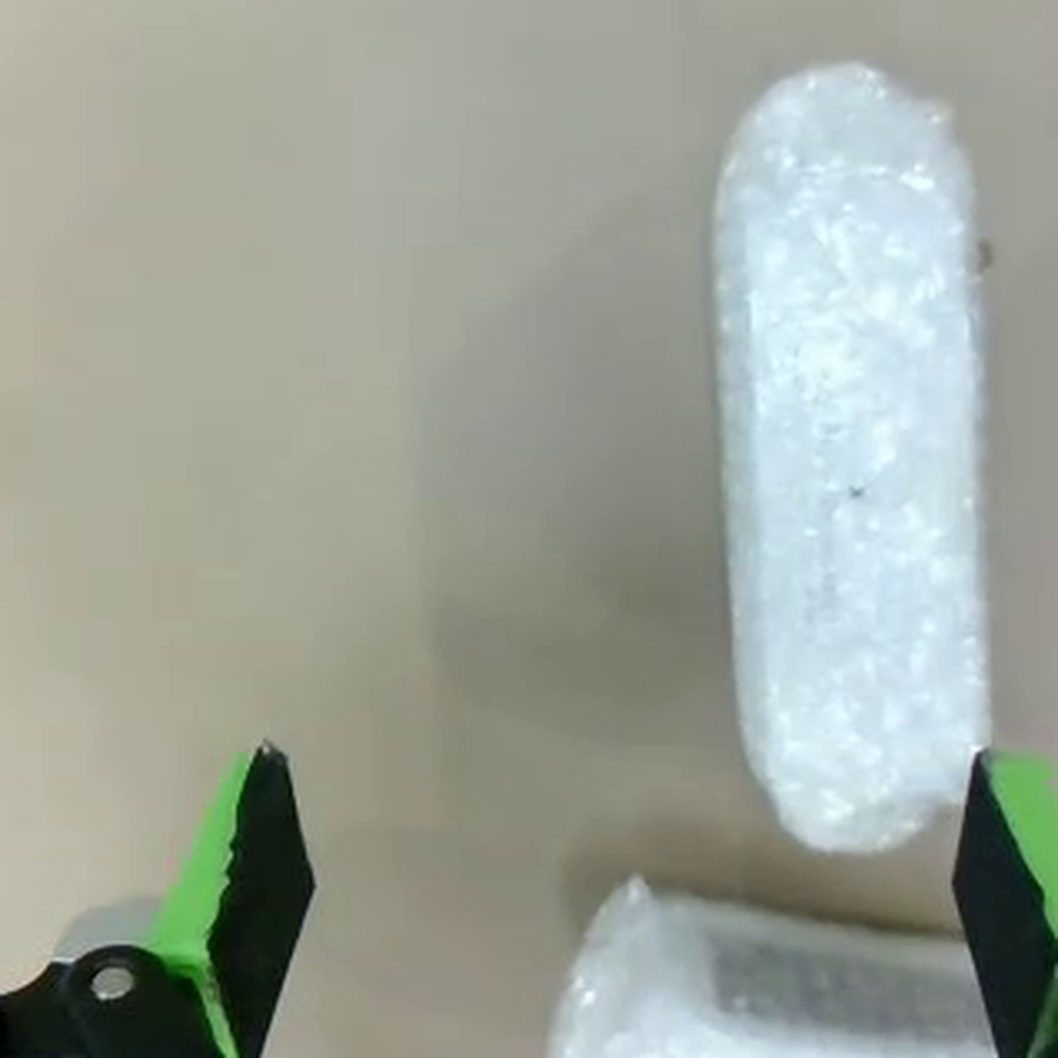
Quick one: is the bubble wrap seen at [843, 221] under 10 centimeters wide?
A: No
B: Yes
B: Yes
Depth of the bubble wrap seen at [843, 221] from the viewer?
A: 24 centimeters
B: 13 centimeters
A: 24 centimeters
